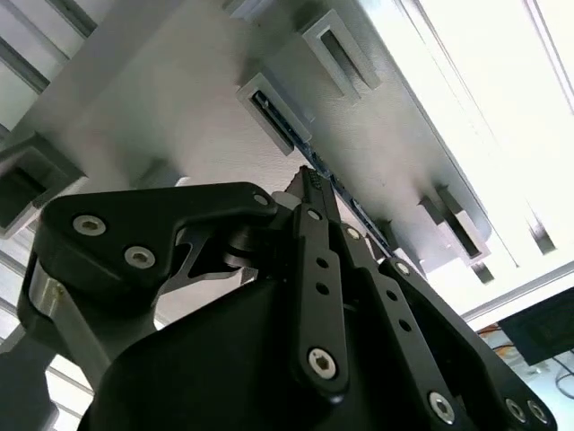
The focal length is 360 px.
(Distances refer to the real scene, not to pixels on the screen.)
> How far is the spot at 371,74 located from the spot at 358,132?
1.6 in
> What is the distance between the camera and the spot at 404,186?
7.6 in
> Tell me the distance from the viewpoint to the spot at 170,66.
6.5 in
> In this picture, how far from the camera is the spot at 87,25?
6.4 in
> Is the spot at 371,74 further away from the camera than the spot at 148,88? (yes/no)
no
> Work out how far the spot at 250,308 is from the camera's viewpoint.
3.1 in
